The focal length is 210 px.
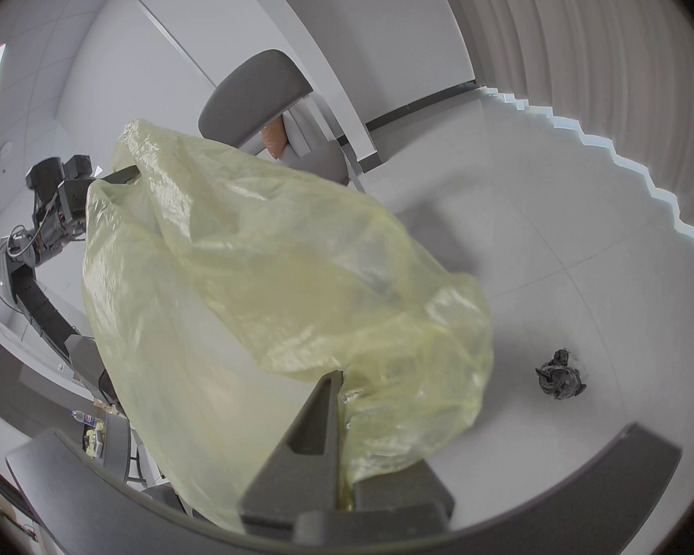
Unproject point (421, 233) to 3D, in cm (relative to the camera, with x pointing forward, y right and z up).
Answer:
(78.2, 29.2, 17.0)

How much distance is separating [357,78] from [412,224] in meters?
1.452

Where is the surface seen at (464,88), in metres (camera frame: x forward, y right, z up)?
(1.262, 1.047, 1.622)

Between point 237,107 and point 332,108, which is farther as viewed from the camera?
point 332,108

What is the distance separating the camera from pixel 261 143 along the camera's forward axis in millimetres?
1383

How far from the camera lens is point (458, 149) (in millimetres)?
940

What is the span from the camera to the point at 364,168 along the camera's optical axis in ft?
4.054

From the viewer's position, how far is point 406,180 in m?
1.006

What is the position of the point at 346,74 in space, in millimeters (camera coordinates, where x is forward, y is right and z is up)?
(1240, 10, 1611)

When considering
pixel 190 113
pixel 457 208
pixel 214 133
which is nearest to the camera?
pixel 214 133

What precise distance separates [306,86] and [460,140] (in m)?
0.949

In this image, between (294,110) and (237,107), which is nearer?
(237,107)

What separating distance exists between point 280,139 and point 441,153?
0.912 m

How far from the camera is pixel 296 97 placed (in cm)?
49.8

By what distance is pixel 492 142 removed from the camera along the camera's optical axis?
0.844m

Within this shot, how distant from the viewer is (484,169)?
0.780m

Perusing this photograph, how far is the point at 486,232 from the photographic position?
638mm

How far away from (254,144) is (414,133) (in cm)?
121.8

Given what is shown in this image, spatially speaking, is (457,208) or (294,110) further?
(294,110)

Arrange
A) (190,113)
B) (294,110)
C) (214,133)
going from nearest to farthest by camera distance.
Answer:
(214,133) → (294,110) → (190,113)

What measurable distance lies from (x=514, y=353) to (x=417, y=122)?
1656 millimetres

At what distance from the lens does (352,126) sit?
1043 millimetres

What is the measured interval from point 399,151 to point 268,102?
97.3 centimetres
